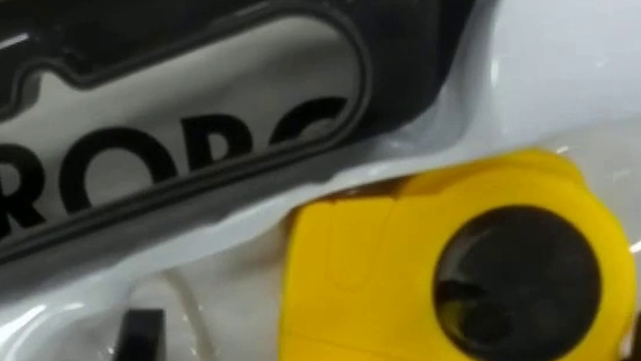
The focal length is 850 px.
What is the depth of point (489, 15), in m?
0.15
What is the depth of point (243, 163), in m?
0.17
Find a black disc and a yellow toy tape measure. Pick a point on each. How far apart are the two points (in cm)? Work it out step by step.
Black disc: at (517, 282), depth ≈ 15.9 cm
Yellow toy tape measure: at (460, 273), depth ≈ 16.0 cm
Gap across the image ≈ 1.1 cm
Depth gap = 16.0 - 15.9 = 0.1 cm
Distance = √(gap across the image² + depth gap²) = √(1.1² + 0.1²) = 1.1 cm
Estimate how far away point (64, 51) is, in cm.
15.4
